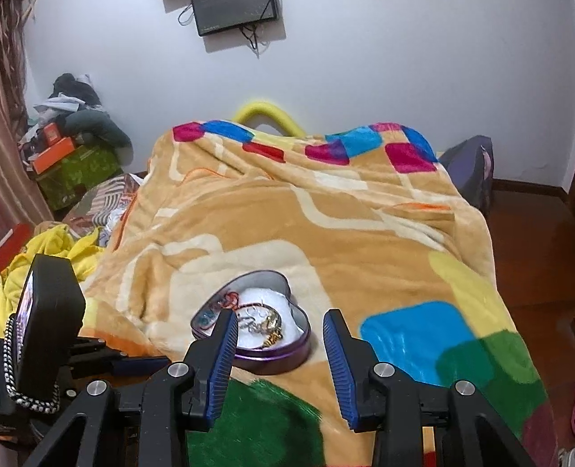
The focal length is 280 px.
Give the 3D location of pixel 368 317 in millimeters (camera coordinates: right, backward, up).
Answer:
(76, -240, -76)

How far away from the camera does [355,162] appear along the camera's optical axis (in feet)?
2.16

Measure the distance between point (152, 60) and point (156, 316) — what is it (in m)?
1.52

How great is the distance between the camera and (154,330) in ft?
0.82

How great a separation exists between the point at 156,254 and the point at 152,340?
0.14m

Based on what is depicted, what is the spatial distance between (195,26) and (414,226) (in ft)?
4.60

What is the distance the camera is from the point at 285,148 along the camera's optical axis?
2.377ft

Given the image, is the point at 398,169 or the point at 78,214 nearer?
the point at 398,169

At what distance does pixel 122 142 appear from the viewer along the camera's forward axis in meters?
1.49

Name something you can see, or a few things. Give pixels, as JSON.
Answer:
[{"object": "dark screen", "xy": [237, 3]}]

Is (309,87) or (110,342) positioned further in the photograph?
(309,87)

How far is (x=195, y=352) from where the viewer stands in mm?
87

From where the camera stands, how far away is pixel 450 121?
1.19 metres

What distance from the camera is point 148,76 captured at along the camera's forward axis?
48.90 inches

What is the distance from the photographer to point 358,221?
1.148ft

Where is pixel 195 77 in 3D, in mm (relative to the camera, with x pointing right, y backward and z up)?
(-472, -1244, 833)

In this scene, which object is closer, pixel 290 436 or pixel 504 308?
pixel 290 436

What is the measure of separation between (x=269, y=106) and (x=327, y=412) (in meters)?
1.36
